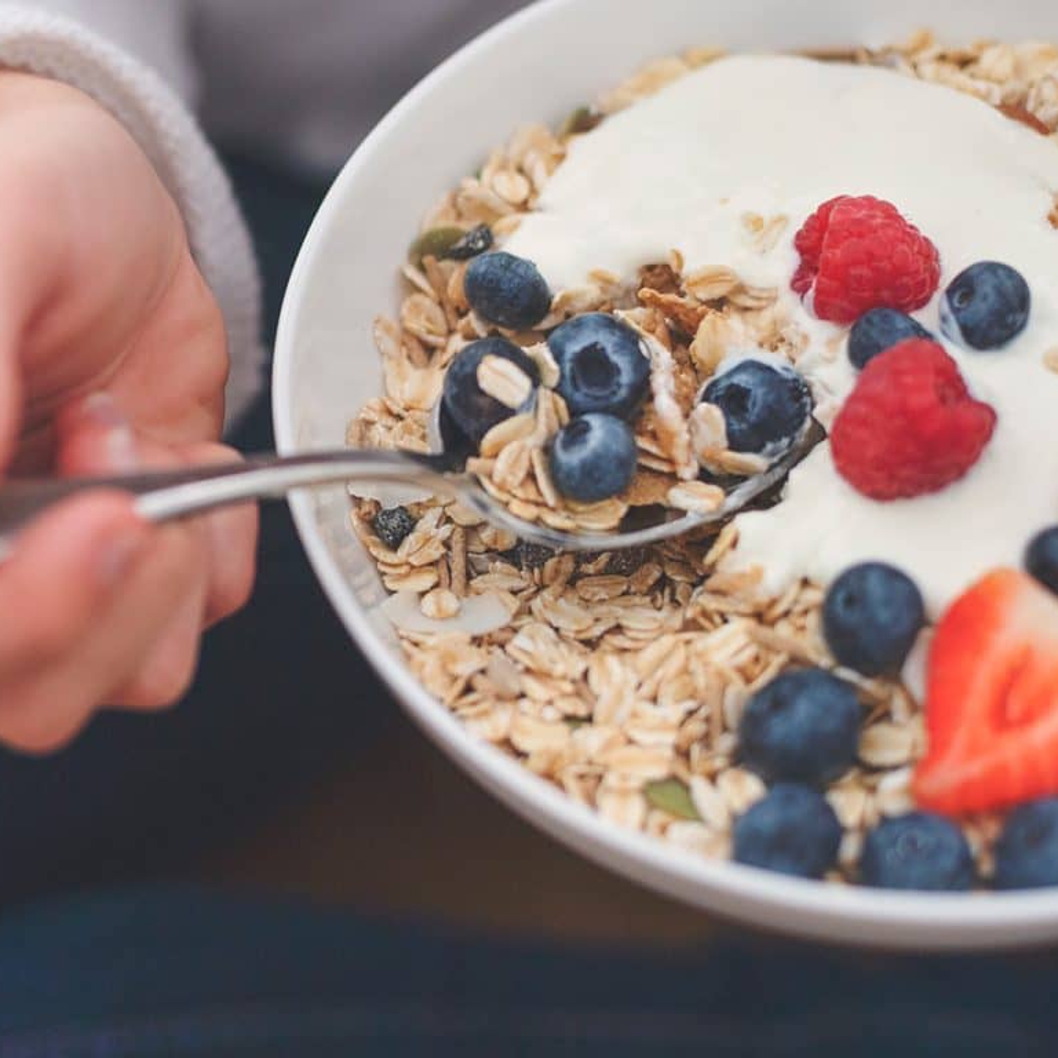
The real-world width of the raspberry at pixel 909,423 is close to 2 cm.
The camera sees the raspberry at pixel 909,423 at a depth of 30 cm.
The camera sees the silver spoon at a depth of 28 cm.
